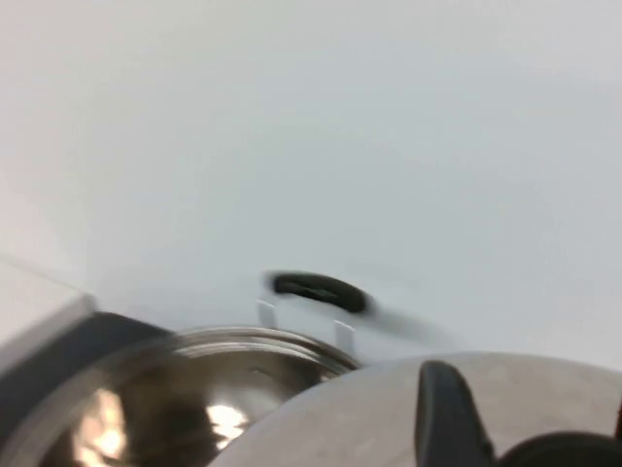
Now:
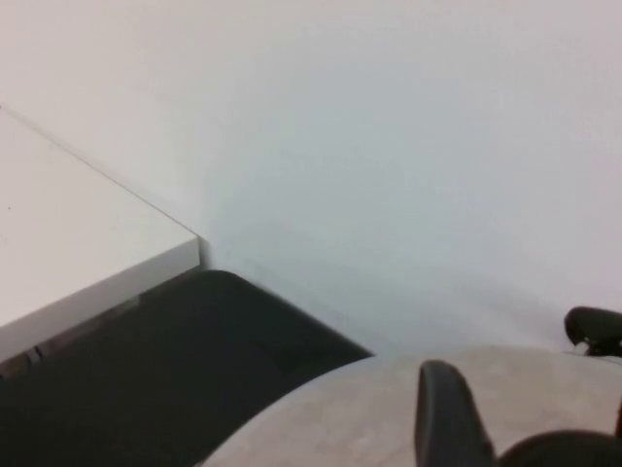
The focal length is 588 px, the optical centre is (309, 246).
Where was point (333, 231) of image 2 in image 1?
[174, 268]
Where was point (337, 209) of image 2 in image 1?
[173, 253]
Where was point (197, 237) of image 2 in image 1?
[82, 295]
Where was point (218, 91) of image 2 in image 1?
[75, 183]
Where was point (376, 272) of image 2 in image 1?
[207, 292]
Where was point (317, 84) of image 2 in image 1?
[139, 170]
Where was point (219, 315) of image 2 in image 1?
[98, 345]
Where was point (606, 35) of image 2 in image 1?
[279, 128]
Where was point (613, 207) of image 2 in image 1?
[315, 223]
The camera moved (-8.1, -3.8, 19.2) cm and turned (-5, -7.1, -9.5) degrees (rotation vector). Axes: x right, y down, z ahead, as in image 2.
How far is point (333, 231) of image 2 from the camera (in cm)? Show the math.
In image 1: (174, 268)
Lens distortion: small
Corrected for the turn = (174, 268) rotated by (5, 7.1, 9.5) degrees = (251, 201)
Disparity in x = 251 - 333 = -82 px
Pixels from centre = 251 - 309 = -58 px
Depth = (focal length * move right - pixels from centre * move ahead) / disparity = (588 * (-8.1) - (-58) * 19.2) / (-82) = (-4762.8 - (-1113.6)) / (-82) = -3649.2 / (-82) = 44.5 cm
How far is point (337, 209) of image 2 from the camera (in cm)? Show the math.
In image 1: (173, 253)
Lens distortion: small
Corrected for the turn = (173, 253) rotated by (5, 7.1, 9.5) degrees = (252, 186)
Disparity in x = 252 - 337 = -85 px
Pixels from centre = 252 - 309 = -57 px
Depth = (focal length * move right - pixels from centre * move ahead) / disparity = (588 * (-8.1) - (-57) * 19.2) / (-85) = (-4762.8 - (-1094.4)) / (-85) = -3668.4 / (-85) = 43.2 cm
